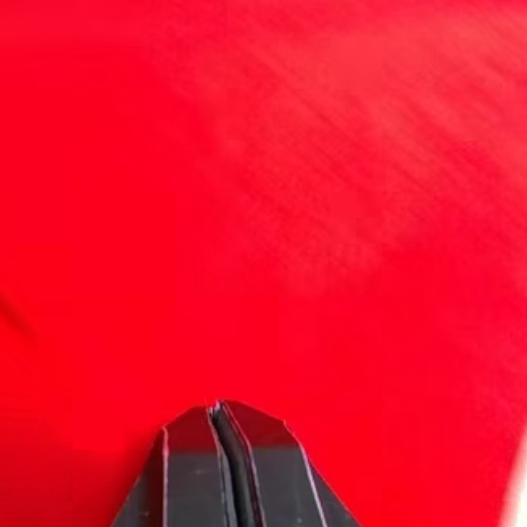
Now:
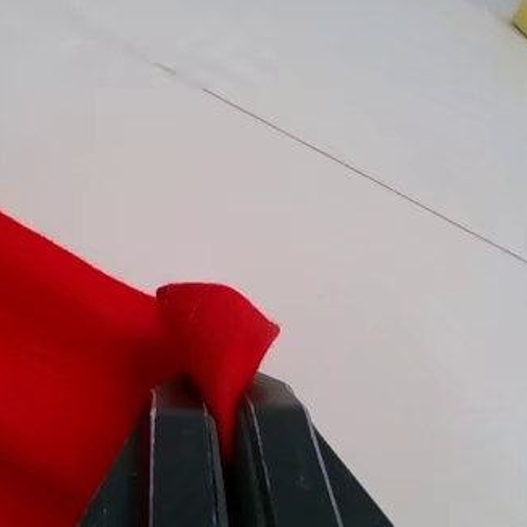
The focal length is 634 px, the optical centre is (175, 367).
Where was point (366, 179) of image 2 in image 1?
out of view
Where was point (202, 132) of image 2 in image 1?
out of view
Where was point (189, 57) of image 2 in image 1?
out of view
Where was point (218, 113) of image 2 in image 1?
out of view
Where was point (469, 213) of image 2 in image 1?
out of view
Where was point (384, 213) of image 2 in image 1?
out of view
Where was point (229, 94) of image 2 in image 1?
out of view
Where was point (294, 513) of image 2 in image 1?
on the gripper
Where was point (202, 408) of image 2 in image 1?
on the gripper
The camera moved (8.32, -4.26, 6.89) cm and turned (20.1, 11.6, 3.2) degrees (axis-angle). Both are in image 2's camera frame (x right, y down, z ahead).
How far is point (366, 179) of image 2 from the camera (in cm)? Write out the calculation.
In image 1: out of view, so can't triangulate
Depth ~ 23.5 cm
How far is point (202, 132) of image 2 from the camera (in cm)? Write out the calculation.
In image 1: out of view, so can't triangulate
Depth ~ 23.1 cm
